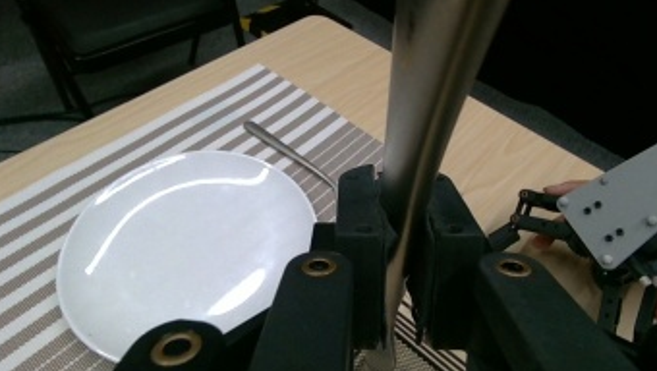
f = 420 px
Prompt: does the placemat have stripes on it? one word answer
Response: yes

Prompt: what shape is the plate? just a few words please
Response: round and flat

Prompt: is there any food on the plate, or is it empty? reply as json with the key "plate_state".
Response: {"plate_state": "empty"}

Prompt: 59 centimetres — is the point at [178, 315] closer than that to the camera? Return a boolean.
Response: true

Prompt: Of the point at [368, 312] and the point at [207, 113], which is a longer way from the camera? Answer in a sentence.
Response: Of the point at [368, 312] and the point at [207, 113], the one farther from the camera is the point at [207, 113].

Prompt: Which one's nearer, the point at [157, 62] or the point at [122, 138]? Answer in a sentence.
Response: Of the point at [157, 62] and the point at [122, 138], the lower depth value goes to the point at [122, 138].

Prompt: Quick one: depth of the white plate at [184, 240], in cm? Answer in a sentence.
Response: The camera sees the white plate at [184, 240] at a depth of 36.4 centimetres.

